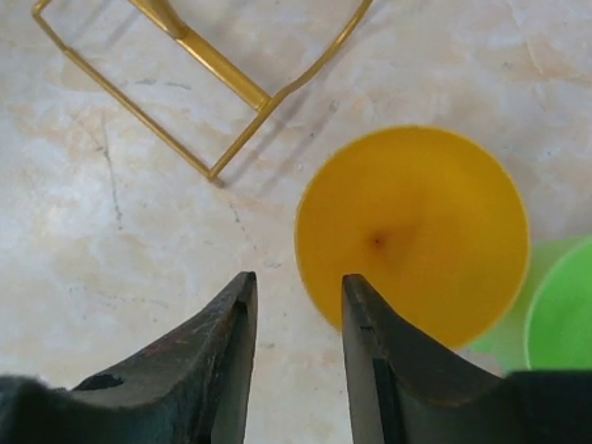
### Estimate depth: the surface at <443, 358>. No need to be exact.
9cm.

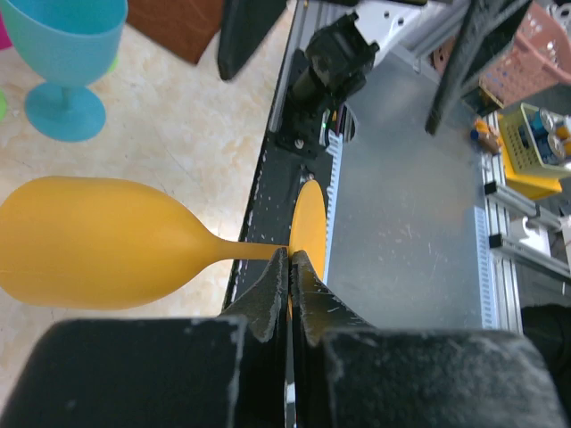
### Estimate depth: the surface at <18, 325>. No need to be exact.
30cm.

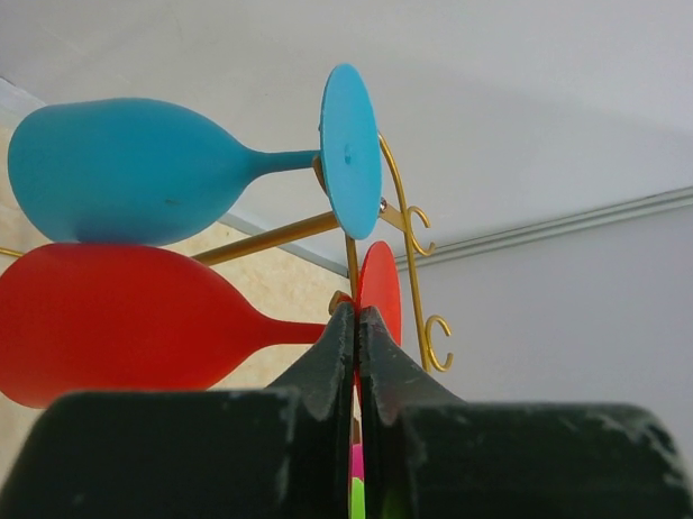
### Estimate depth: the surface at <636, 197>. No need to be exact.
86cm.

